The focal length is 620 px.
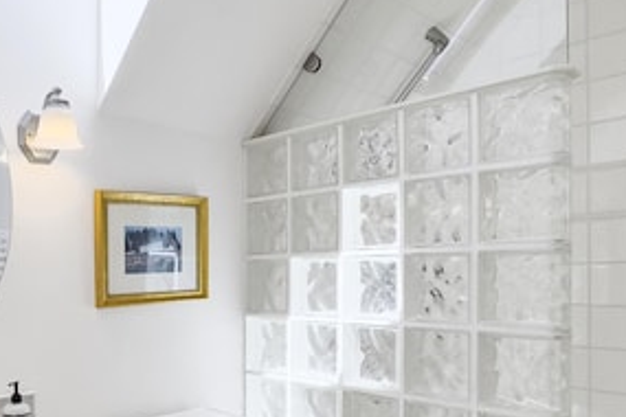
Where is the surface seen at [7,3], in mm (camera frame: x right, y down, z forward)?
(-851, -572, 1603)

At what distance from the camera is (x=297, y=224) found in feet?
6.98

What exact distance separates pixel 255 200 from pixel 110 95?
0.69 meters

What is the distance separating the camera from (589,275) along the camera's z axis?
250 centimetres

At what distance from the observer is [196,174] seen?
212 cm

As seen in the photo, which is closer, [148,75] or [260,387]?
[148,75]

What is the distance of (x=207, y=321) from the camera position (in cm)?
212

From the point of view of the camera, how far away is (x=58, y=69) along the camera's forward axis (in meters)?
1.72

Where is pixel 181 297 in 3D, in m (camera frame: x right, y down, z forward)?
(-0.45, 0.30, 2.00)

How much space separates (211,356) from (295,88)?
3.26 ft

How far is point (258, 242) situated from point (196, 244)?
266mm

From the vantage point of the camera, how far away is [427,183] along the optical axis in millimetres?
1811

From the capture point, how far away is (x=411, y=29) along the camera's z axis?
1963 mm

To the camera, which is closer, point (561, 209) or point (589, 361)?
point (561, 209)

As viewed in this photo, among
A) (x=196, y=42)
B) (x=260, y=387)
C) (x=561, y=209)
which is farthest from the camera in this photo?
(x=260, y=387)

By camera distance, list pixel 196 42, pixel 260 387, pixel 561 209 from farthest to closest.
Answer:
pixel 260 387, pixel 196 42, pixel 561 209

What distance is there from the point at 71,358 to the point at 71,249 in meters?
0.32

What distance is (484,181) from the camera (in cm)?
170

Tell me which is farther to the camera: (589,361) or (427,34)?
(589,361)

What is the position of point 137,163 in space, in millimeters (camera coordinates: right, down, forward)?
(-575, -145, 1927)

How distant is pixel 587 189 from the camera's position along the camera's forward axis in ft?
8.27

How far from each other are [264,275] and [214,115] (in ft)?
1.98

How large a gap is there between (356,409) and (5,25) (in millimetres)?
1527
